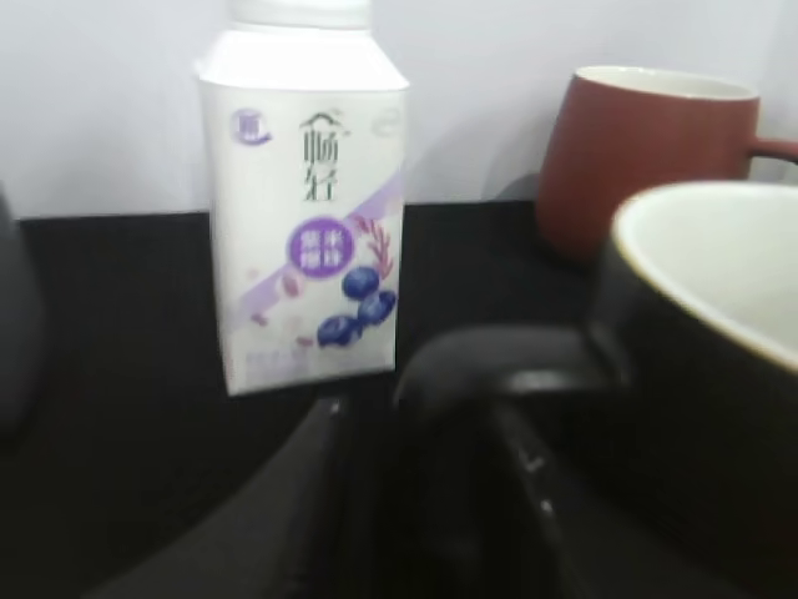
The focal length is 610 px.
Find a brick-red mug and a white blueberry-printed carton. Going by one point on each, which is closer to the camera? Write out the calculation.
Brick-red mug: pixel (648, 150), depth ≈ 25.2 cm
White blueberry-printed carton: pixel (306, 201), depth ≈ 16.8 cm
Comparison: 16.8 < 25.2
Answer: white blueberry-printed carton
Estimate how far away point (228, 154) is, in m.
0.158
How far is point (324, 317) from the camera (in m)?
0.185
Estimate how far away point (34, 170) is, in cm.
27.7
